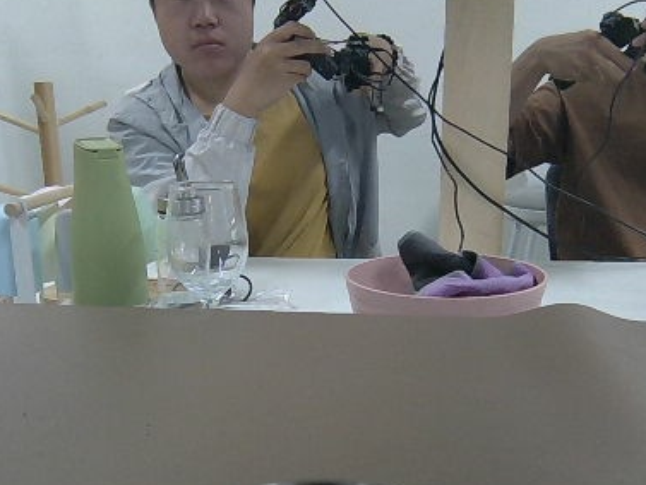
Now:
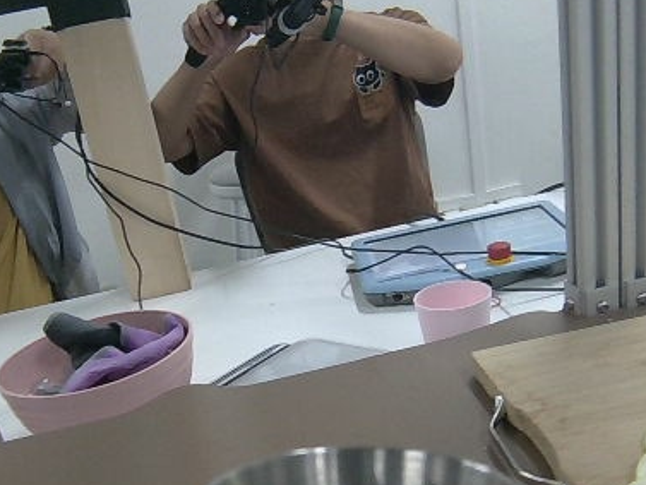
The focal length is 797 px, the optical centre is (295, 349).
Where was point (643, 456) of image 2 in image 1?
out of view
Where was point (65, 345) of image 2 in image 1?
[412, 265]
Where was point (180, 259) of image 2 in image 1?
[499, 243]
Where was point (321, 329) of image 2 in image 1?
out of view
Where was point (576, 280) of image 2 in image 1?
out of view
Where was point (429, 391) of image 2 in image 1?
out of view
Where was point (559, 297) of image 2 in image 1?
out of view
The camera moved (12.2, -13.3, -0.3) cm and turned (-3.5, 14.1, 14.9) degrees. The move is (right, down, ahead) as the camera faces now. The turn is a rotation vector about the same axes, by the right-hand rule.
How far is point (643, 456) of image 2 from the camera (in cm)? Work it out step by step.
Match in image 1: out of view, so can't triangulate
Estimated depth ≈ 41.9 cm
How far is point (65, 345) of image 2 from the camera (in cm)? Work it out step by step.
Match in image 1: (412, 265)
Lens distortion: small
Corrected for the turn = (412, 265) rotated by (3.5, -14.1, -14.9) degrees = (185, 214)
Parallax in y = 214 - 345 = -131 px
Pixels from centre = 214 - 349 = -135 px
Depth = (focal length · move down - pixels from centre · move ahead) / parallax = (797 · (-13.3) - (-135) · (-0.3)) / (-131) = (-10600.1 - 40.5) / (-131) = -10640.6 / (-131) = 81.2 cm
